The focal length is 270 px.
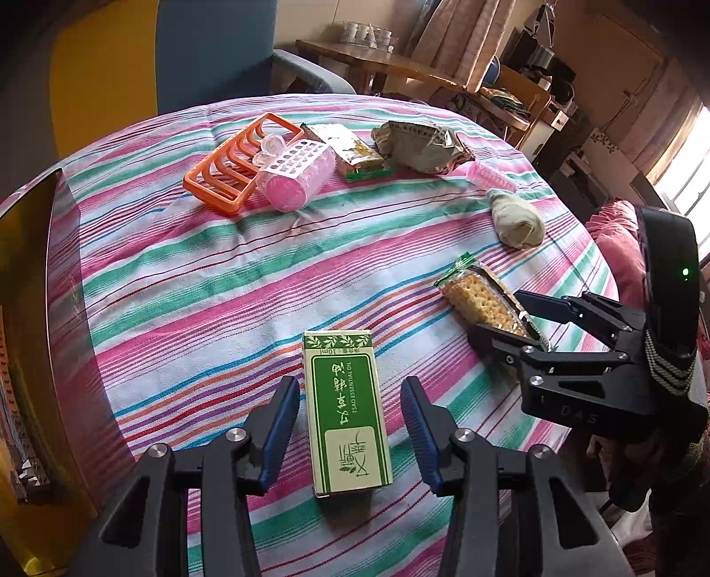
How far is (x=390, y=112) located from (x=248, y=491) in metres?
0.475

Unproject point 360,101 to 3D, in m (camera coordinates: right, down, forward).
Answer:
(0.020, -0.344, 0.353)

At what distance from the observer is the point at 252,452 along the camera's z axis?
72mm

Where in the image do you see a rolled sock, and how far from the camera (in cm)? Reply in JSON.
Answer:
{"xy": [517, 220], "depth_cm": 21.3}

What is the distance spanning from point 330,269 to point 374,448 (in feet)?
0.371

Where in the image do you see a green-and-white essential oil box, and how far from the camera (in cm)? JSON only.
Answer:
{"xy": [346, 413], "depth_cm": 10.2}

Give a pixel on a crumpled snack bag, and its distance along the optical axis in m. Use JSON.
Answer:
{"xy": [422, 147], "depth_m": 0.226}

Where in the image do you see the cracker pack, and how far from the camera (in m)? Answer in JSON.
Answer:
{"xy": [479, 298], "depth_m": 0.168}

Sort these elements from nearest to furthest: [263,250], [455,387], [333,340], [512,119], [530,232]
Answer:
[333,340] → [455,387] → [263,250] → [530,232] → [512,119]

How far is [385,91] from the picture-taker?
1.049 m

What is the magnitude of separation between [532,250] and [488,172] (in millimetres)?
106

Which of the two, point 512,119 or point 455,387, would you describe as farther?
point 512,119

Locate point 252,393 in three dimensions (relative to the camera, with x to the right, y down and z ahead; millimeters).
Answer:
(-48, 41, 126)

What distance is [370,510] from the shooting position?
106mm

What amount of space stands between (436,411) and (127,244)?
219mm

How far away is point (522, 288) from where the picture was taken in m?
0.213

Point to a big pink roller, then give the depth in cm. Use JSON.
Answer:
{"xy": [293, 178], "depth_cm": 16.7}

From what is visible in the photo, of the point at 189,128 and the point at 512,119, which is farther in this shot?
the point at 512,119

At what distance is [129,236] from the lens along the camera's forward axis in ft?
0.492

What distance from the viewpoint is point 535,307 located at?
0.593ft

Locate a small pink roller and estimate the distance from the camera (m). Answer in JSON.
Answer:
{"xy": [493, 175], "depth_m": 0.267}

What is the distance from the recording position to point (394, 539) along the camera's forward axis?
99mm

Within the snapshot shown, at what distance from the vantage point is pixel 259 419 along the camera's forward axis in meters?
0.087
